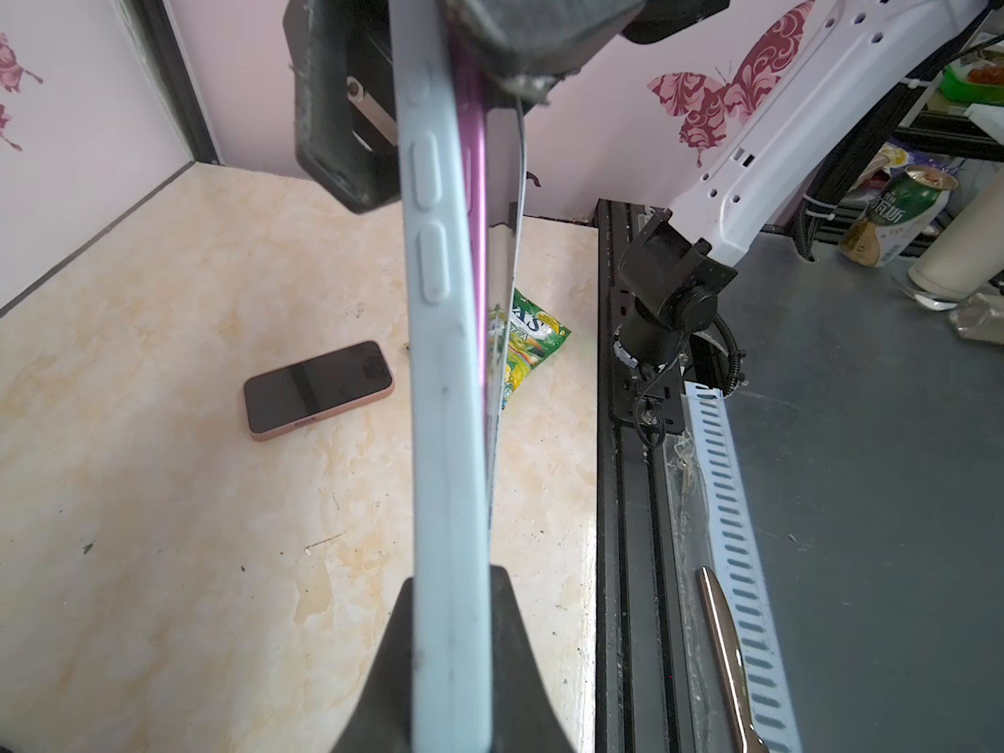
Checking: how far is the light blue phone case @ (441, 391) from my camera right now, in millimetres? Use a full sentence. Relative to the camera, the light blue phone case @ (441, 391) sits at a depth of 61 mm.
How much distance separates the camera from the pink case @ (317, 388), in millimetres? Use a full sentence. The estimated depth of the pink case @ (317, 388) from the camera is 439 mm.
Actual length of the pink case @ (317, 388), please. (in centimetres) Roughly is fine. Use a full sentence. The estimate for the length of the pink case @ (317, 388) is 15 cm.
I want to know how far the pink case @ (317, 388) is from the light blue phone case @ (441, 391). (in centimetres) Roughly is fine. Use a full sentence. The distance of the pink case @ (317, 388) from the light blue phone case @ (441, 391) is about 40 cm.
